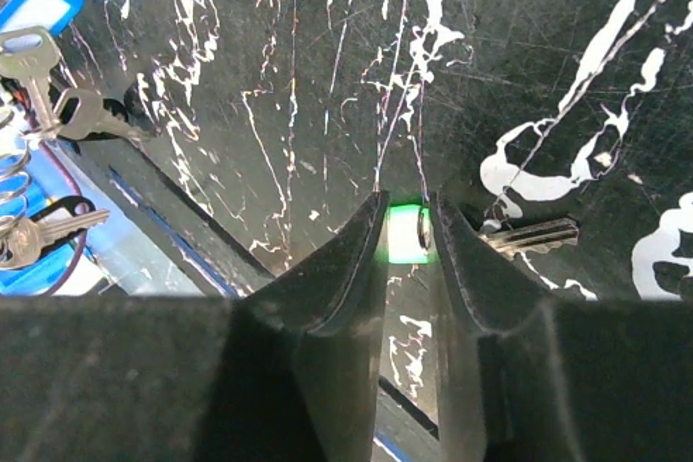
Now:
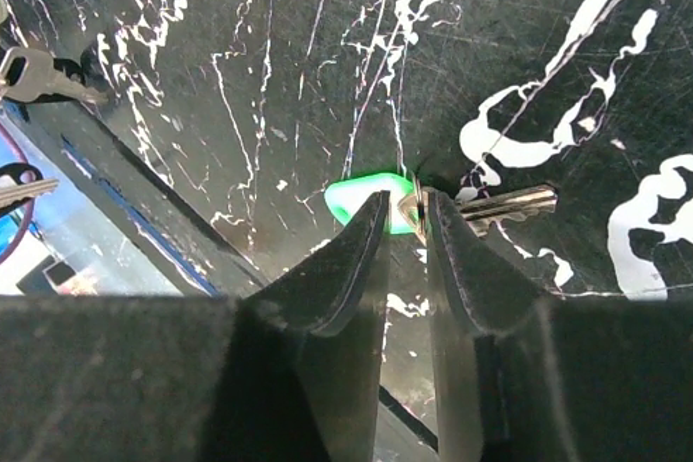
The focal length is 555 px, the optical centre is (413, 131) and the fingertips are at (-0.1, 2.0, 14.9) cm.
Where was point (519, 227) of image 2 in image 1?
[543, 259]
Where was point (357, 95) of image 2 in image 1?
[379, 130]
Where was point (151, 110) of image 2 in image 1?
[189, 144]
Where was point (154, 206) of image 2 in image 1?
[196, 233]
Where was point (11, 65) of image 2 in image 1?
[65, 106]
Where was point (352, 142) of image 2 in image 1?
[378, 176]
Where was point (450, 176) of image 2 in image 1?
[472, 209]
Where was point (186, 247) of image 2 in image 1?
[228, 272]
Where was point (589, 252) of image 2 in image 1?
[614, 284]
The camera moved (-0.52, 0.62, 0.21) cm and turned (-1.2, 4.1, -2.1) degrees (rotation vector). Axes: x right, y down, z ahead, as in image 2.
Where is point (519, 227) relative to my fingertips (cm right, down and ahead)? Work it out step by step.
In image 1: (543, 259)
Lens distortion: small
Without the rotation = (543, 259) rotated by (1.2, -4.1, 2.1) degrees = (497, 249)
Parallax in x = 497 - 519 = -22 px
Pixels from centre = 497 - 413 = 84 px
Depth = (focal length * move right - pixels from centre * move ahead) / parallax = (555 * (-0.52) - 84 * 0.21) / (-22) = (-288.6 - 17.64) / (-22) = -306.24 / (-22) = 13.9 cm
Right of the camera = (x - centre x) * depth / focal length = (519 - 413) * 13.9 / 555 = 2.7 cm
Down from the camera = (y - centre y) * depth / focal length = (227 - 131) * 13.9 / 555 = 2.4 cm
Offset = (right, down, depth) - fingertips = (2.7, 2.4, 13.9) - (-0.1, 2.0, 14.9) = (2.8, 0.4, -1.0) cm
Between the fingers? maybe
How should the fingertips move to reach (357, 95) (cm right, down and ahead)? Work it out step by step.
In image 1: (379, 130)
Lens distortion: small
Without the rotation = (379, 130) rotated by (1.2, -4.1, 2.1) degrees = (339, 116)
Parallax in y = 116 - 95 = 21 px
Pixels from centre = 116 - 131 = -15 px
Depth = (focal length * move down - pixels from centre * move ahead) / parallax = (555 * 0.62 - (-15) * 0.21) / 21 = (344.1 - (-3.15)) / 21 = 347.25 / 21 = 16.5 cm
Right of the camera = (x - centre x) * depth / focal length = (357 - 413) * 16.5 / 555 = -1.7 cm
Down from the camera = (y - centre y) * depth / focal length = (95 - 131) * 16.5 / 555 = -1.1 cm
Offset = (right, down, depth) - fingertips = (-1.7, -1.1, 16.5) - (-0.1, 2.0, 14.9) = (-1.6, -3.1, 1.6) cm
Between the fingers? no
